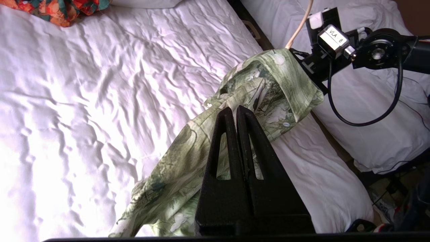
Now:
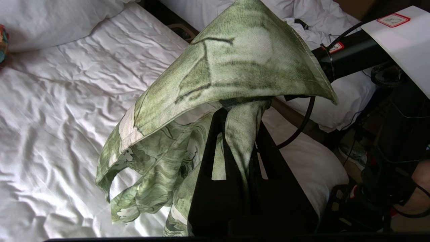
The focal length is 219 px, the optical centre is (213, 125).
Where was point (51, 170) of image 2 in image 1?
[117, 108]
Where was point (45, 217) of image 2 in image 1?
[103, 144]
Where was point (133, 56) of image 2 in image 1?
[205, 37]
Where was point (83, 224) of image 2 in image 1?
[129, 161]
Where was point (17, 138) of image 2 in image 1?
[98, 74]
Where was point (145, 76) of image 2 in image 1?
[211, 57]
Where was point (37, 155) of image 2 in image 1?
[109, 92]
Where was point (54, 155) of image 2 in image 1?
[122, 97]
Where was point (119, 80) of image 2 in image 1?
[188, 53]
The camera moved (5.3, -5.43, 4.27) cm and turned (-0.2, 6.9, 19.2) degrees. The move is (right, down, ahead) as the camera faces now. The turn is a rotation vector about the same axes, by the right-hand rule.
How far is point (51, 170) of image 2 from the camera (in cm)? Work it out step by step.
Match in image 1: (117, 108)
Lens distortion: small
Corrected for the turn = (117, 108) rotated by (0.2, -6.9, -19.2) degrees = (84, 145)
Parallax in x = 84 - 51 = 33 px
Pixels from centre = 84 - 213 = -129 px
Depth = (focal length · move right - pixels from centre · move ahead) / parallax = (219 · 5.3 - (-129) · 4.27) / 33 = (1160.7 - (-550.83)) / 33 = 1711.53 / 33 = 51.9 cm
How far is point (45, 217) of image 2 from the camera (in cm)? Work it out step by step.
Match in image 1: (103, 144)
Lens distortion: small
Corrected for the turn = (103, 144) rotated by (0.2, -6.9, -19.2) degrees = (82, 187)
Parallax in x = 82 - 45 = 37 px
Pixels from centre = 82 - 213 = -131 px
Depth = (focal length · move right - pixels from centre · move ahead) / parallax = (219 · 5.3 - (-131) · 4.27) / 37 = (1160.7 - (-559.37)) / 37 = 1720.07 / 37 = 46.5 cm
